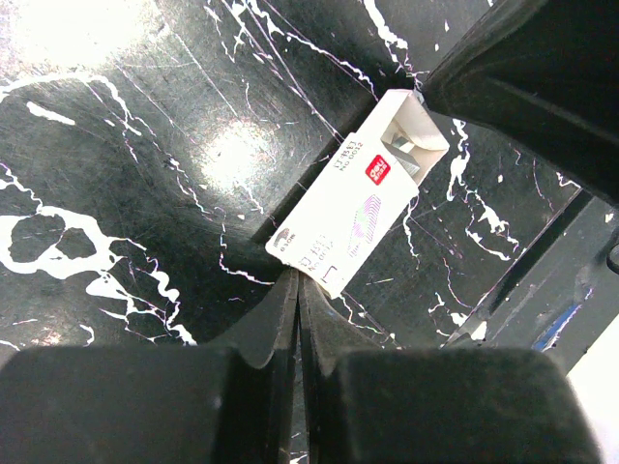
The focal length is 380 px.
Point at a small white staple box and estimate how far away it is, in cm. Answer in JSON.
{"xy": [353, 208], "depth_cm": 13.0}
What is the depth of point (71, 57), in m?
0.100
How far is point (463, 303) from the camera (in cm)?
20.3
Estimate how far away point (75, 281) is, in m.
0.118
